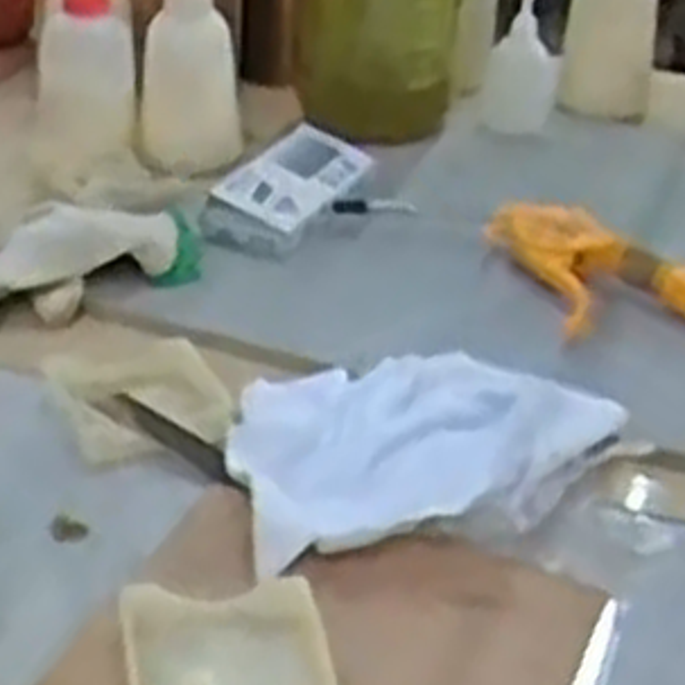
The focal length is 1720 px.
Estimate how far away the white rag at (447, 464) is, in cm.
78.4
